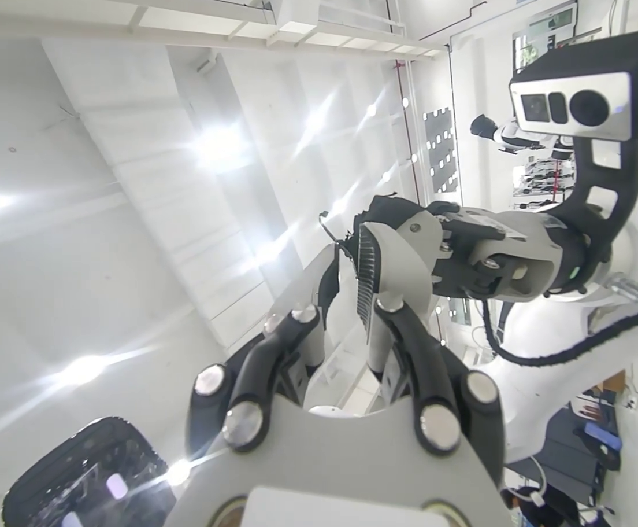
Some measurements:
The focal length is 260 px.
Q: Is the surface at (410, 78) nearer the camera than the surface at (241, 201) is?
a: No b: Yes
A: a
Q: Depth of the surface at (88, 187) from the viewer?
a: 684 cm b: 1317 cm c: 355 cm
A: c
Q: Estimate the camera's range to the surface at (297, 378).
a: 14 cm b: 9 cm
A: b
